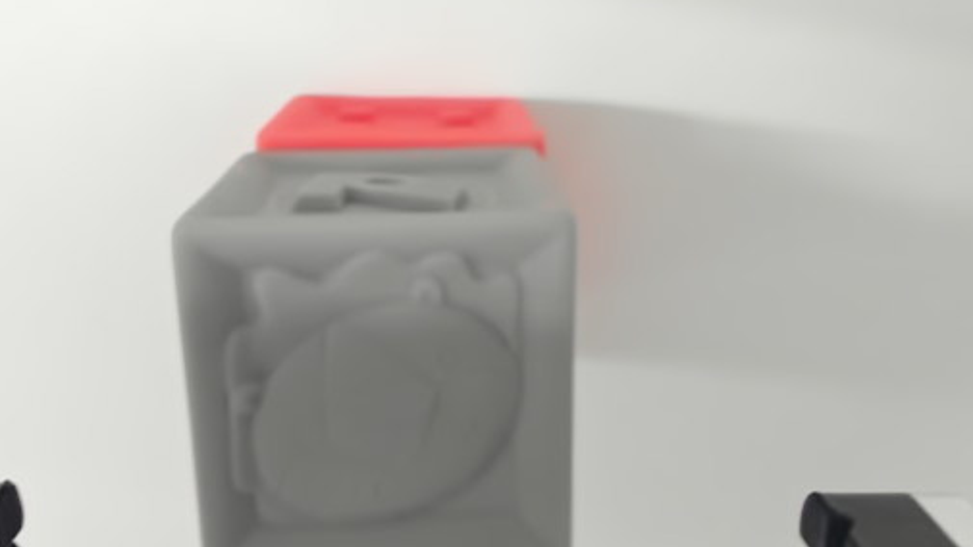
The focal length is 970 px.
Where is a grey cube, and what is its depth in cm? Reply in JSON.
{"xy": [380, 297], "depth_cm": 13.4}
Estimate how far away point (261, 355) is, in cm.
13.6
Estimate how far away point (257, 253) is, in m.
0.132
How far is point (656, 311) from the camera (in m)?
0.242
